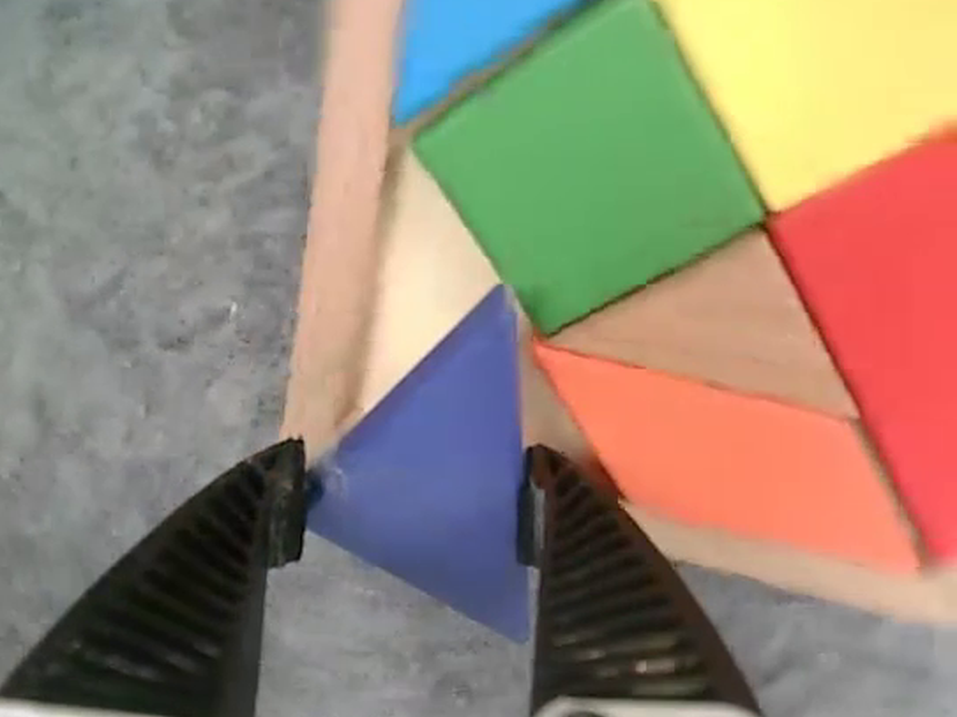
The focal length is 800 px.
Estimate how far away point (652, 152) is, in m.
0.11
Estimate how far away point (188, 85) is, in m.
0.12
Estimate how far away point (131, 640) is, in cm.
8.5
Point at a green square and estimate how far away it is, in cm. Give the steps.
Position in the image: (585, 165)
Edge pixels: (467, 225), (704, 95)
Size in pixels = √((704 - 467)² + (225 - 95)²) = 270 px
Physical size ≈ 3.5 cm
Distance = focal length × physical size / size in pixels = 800 × 3.5 / 270 = 10.4 cm
